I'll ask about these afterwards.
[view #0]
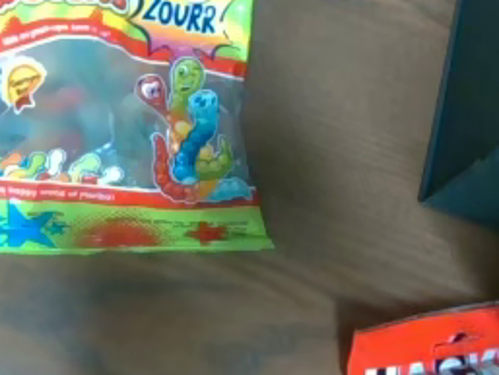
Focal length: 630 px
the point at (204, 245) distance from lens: 29.1 cm
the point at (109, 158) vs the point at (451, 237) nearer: The point at (109, 158)
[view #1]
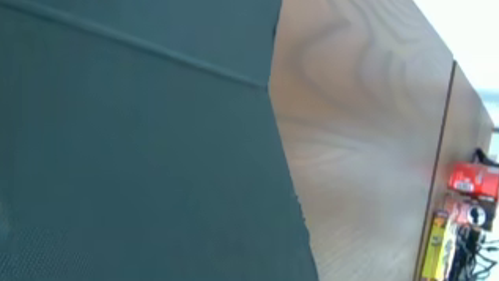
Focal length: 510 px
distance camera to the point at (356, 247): 54.7 cm
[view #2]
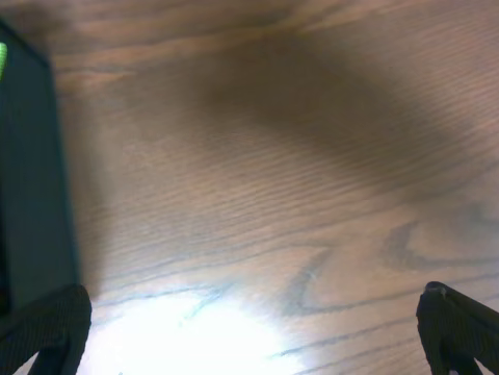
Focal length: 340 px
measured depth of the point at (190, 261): 26.3 cm
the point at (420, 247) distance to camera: 28.0 cm
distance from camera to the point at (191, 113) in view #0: 30.0 cm
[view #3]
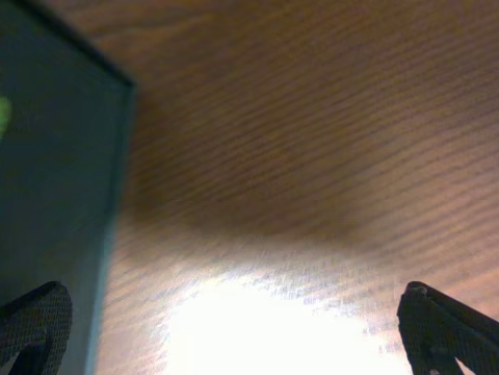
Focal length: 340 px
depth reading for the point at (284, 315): 14.8 cm
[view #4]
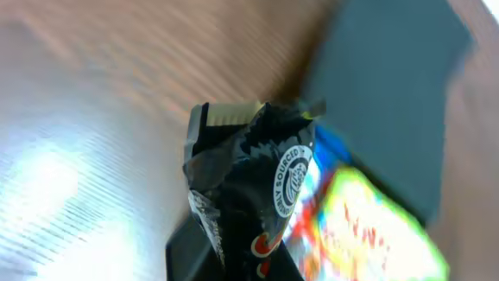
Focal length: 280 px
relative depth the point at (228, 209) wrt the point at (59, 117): -17.4 cm
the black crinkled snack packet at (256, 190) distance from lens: 6.4 cm
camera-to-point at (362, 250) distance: 26.0 cm
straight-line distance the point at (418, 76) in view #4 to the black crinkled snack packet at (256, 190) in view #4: 35.9 cm
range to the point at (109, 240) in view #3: 15.0 cm
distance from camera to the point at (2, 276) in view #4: 24.3 cm
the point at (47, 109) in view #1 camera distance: 14.2 cm
